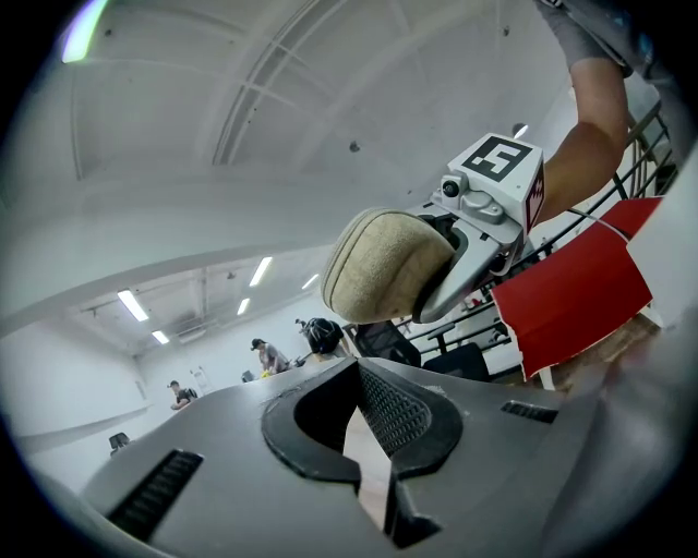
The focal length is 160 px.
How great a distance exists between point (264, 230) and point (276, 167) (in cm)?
147.8

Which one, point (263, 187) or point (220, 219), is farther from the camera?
point (263, 187)

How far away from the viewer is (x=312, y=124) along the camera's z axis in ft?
6.831

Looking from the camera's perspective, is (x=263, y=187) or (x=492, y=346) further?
(x=263, y=187)

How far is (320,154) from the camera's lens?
2697mm

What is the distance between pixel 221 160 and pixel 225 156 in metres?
0.080

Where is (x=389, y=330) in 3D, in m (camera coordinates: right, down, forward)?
(0.321, 0.500, 1.479)

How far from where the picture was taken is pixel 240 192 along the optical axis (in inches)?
73.23

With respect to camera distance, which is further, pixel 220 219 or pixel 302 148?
pixel 302 148

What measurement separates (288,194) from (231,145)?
115.7 centimetres

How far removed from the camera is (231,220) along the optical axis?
1631 millimetres

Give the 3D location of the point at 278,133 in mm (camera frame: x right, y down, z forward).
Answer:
(-1168, -2196, 1921)

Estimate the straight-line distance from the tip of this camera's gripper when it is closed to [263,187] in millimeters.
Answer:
2885

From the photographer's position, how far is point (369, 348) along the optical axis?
1.172 m

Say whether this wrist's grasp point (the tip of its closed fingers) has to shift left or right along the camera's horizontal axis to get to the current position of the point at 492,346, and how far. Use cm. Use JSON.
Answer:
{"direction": "right", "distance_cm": 136.0}

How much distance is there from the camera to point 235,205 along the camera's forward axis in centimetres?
173.7

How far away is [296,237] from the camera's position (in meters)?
2.226

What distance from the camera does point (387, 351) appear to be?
125.5cm

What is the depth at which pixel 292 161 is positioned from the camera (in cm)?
253.6

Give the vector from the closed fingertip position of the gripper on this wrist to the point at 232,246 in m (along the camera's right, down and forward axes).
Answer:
(-1.305, -0.374, 1.402)

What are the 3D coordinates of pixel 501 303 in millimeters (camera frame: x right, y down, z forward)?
(916, 167, 837)

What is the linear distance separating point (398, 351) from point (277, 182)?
3.028 m

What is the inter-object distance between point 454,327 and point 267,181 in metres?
3.208

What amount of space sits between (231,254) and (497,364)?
2.982 m
